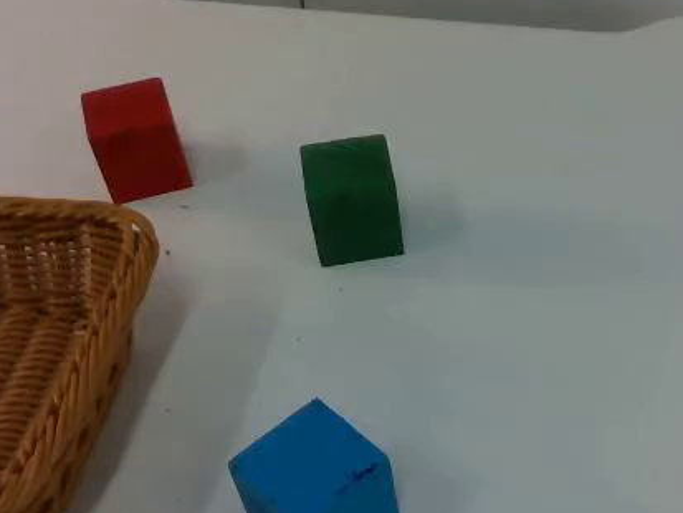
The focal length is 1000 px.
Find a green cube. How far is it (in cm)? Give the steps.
Location: (353, 201)
Opposite edges: (342, 140), (362, 261)
Span in pixels = √((362 − 342)² + (261 − 140)²) = 123 px
Actual span ≈ 6.7 cm
Depth = focal length × actual span ÷ span in pixels = 1000 × 6.7 ÷ 123 = 54.5 cm
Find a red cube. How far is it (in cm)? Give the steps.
Location: (138, 138)
Opposite edges: (121, 85), (148, 196)
Span in pixels = √((148 − 121)² + (196 − 85)²) = 114 px
Actual span ≈ 6.6 cm
Depth = focal length × actual span ÷ span in pixels = 1000 × 6.6 ÷ 114 = 57.9 cm
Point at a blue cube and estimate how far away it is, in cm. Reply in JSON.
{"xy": [316, 487], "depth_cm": 41.4}
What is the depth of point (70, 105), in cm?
68.7
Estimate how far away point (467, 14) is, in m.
0.767
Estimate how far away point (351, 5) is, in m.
0.780
